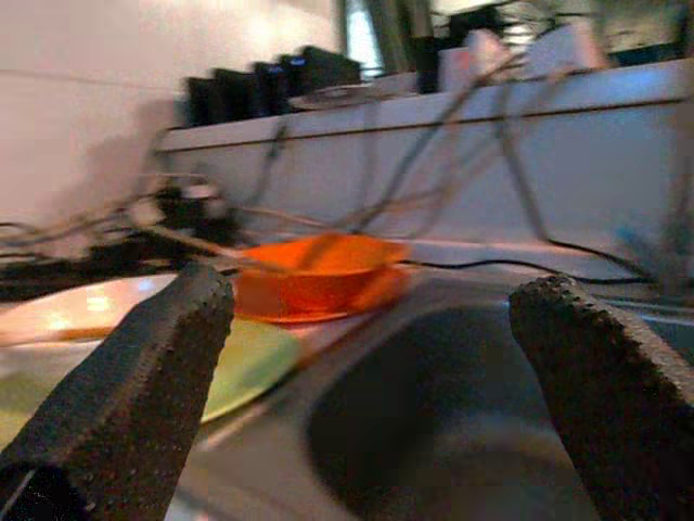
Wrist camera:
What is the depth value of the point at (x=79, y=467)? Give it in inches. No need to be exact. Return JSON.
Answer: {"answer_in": 2}
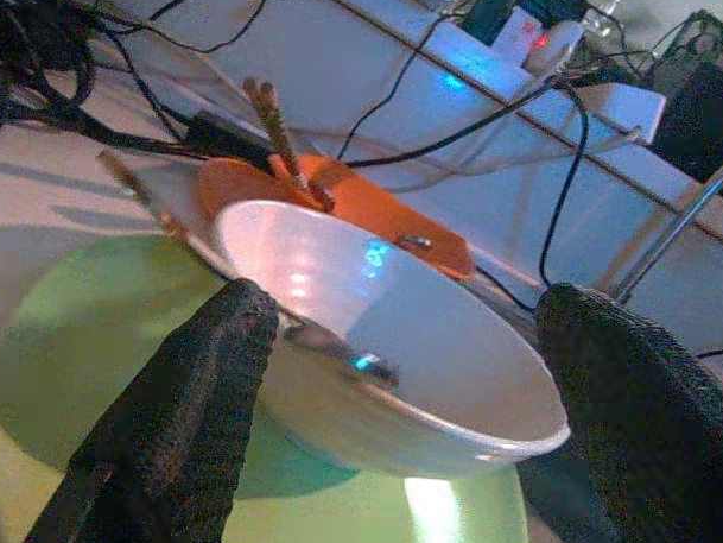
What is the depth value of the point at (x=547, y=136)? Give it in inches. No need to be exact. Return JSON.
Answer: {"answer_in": 21}
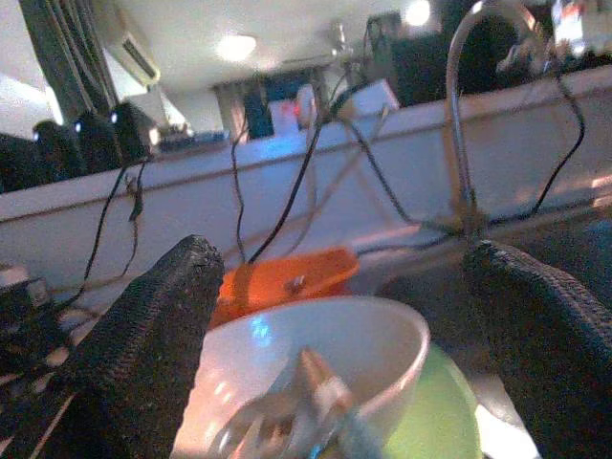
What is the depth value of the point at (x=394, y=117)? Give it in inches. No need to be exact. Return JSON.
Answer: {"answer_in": 24}
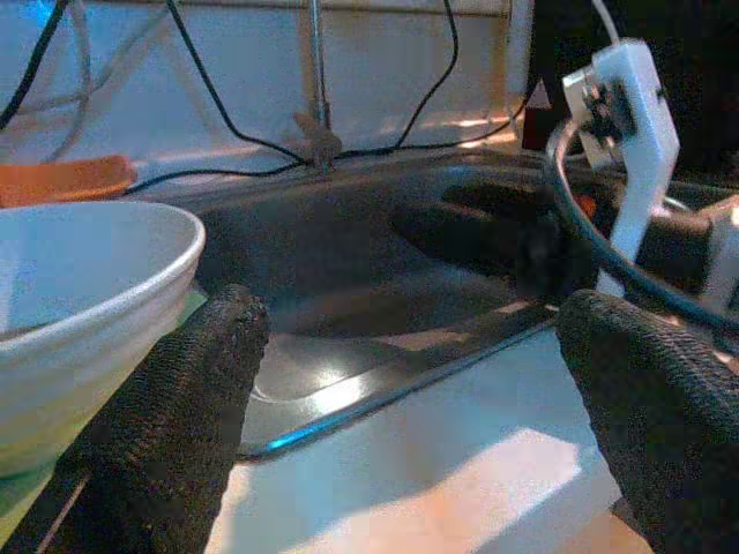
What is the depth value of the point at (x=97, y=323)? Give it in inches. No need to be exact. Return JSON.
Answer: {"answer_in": 5}
